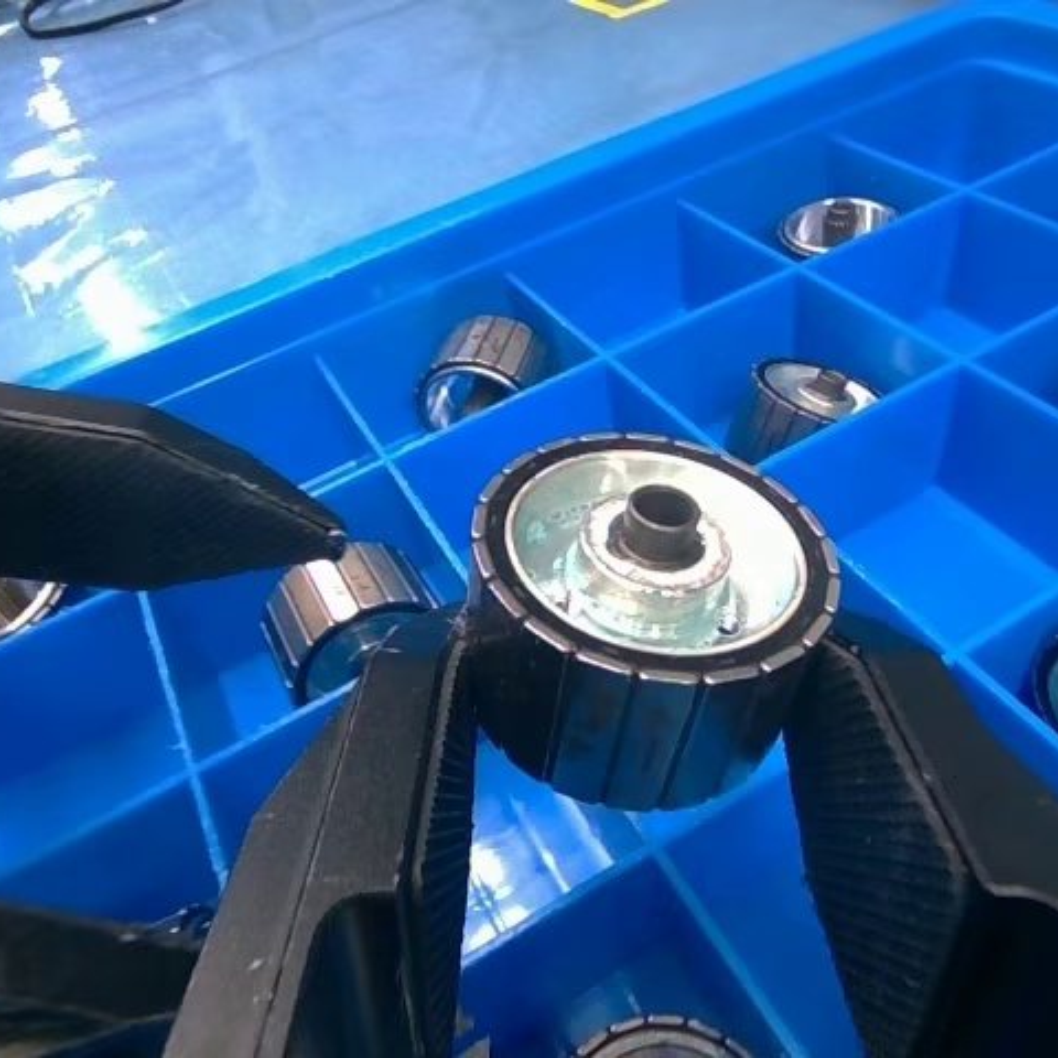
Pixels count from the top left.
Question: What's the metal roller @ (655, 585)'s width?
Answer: About 3.2 centimetres.

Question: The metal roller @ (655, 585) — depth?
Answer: I'd say 8.2 centimetres.

